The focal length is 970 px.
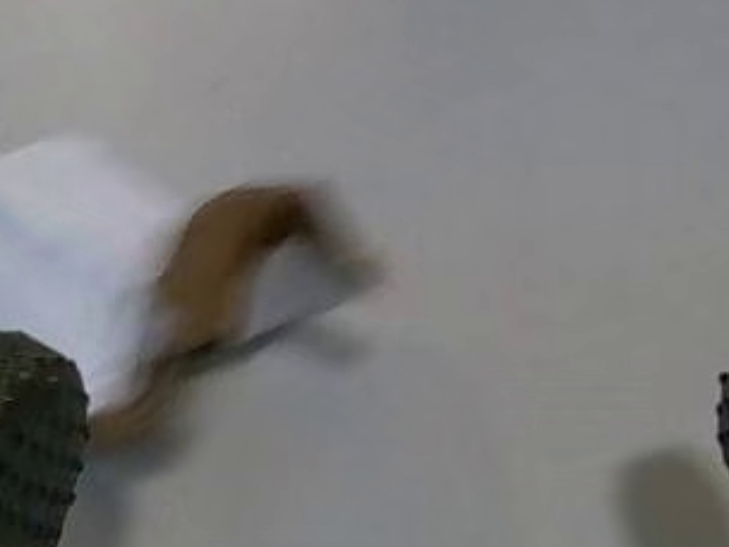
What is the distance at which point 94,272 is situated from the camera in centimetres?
15.0

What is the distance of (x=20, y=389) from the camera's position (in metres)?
0.080

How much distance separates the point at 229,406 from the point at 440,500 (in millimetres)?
36

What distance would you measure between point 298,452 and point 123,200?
0.182 ft

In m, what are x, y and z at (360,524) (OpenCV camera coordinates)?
(-0.001, 0.034, 0.129)

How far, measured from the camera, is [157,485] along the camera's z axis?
0.446 ft

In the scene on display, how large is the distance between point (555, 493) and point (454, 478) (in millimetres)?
14

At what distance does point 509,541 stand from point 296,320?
5.2 centimetres

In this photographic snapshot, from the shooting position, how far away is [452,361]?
151mm

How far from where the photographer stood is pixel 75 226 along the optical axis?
15.6 centimetres

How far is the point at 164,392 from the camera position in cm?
13.5

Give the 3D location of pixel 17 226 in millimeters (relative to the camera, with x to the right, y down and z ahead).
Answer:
(-57, -7, 158)

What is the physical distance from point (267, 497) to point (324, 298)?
3.4cm

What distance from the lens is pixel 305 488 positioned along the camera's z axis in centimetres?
13.4

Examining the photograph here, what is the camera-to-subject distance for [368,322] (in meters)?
0.158

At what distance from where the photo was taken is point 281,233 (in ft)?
0.450

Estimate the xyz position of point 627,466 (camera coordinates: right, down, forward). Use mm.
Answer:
(36, 27, 134)
